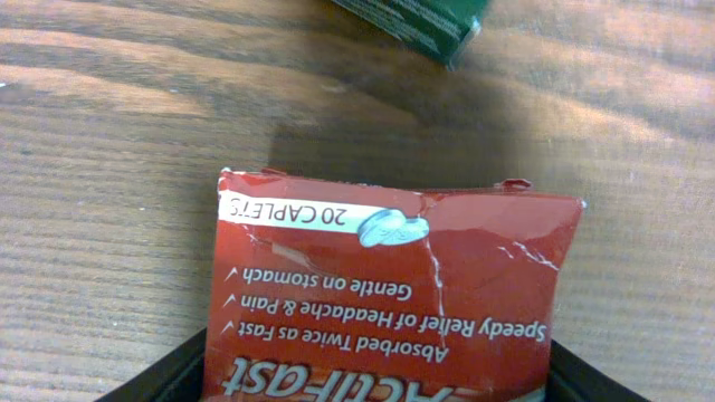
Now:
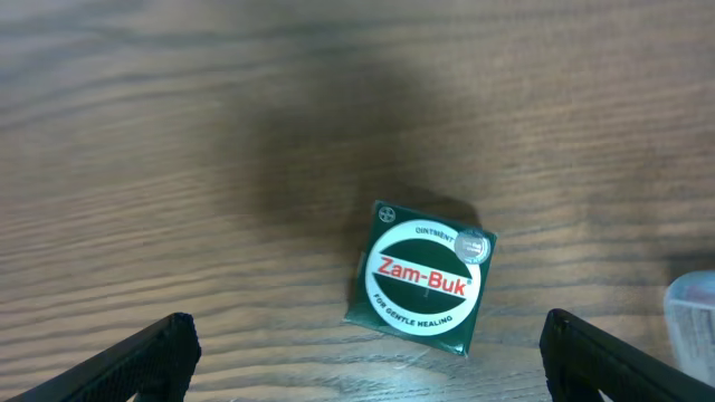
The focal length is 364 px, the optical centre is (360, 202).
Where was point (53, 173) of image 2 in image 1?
out of view
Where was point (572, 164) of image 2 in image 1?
out of view
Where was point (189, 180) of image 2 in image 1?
out of view
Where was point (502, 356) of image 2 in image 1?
[520, 108]
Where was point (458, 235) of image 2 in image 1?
out of view
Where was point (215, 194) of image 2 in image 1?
out of view
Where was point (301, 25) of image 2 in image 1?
out of view
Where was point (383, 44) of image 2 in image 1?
out of view
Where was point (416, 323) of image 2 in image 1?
out of view
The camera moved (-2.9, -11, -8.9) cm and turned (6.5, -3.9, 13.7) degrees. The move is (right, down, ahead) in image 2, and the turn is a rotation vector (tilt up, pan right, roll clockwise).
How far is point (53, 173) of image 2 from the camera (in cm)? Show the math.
Same point in image 1: out of view, so can't triangulate
Depth ≈ 23.5 cm
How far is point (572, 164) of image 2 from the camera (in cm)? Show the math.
Same point in image 1: out of view, so can't triangulate
Depth ≈ 20.5 cm
